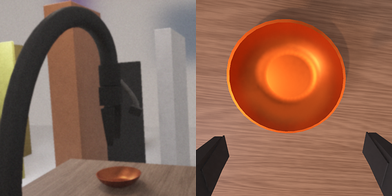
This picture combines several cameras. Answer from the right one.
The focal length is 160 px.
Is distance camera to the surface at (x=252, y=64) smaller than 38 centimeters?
yes
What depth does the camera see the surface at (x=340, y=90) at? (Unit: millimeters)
197 millimeters
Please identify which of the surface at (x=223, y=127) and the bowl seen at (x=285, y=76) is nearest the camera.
the bowl seen at (x=285, y=76)
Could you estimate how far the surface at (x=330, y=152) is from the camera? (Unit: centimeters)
28.0 centimeters
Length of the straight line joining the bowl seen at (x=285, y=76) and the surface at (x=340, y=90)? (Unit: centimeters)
7.7 centimeters
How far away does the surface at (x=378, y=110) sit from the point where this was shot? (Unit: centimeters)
24.6 centimeters
